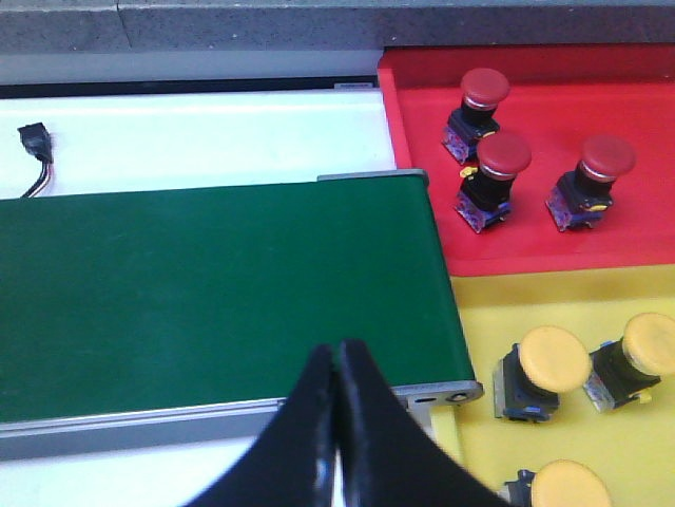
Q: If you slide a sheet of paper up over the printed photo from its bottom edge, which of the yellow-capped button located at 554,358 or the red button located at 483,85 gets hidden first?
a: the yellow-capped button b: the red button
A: a: the yellow-capped button
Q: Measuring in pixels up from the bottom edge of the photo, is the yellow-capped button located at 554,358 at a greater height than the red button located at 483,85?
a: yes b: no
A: b: no
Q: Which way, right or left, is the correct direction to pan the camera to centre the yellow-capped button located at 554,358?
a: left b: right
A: b: right
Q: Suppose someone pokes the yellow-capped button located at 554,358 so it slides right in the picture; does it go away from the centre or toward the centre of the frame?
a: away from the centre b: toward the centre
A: a: away from the centre
